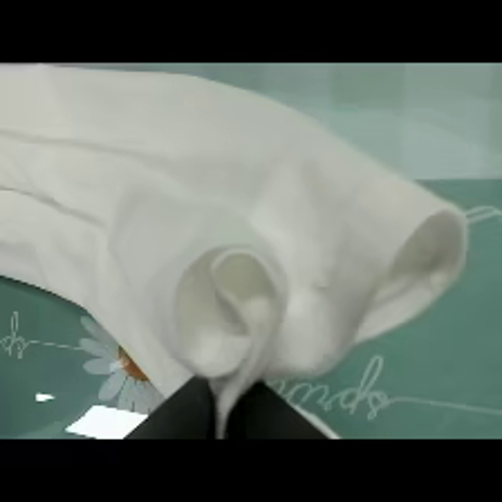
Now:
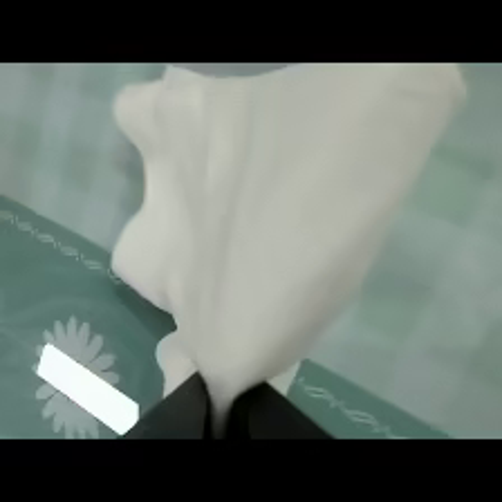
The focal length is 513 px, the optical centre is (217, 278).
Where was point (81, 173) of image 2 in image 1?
out of view
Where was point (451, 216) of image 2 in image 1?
out of view
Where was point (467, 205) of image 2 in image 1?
out of view
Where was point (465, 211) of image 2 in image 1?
out of view
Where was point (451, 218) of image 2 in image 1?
out of view
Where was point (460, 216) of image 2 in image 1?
out of view
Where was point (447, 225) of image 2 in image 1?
out of view
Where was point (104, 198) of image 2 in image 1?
out of view
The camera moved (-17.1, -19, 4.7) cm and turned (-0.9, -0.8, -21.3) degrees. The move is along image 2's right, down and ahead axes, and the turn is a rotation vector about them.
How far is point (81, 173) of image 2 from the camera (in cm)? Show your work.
Same point in image 1: out of view, so can't triangulate
Depth: about 47.8 cm
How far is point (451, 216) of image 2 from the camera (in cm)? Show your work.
Same point in image 1: out of view, so can't triangulate
Depth: about 31.0 cm
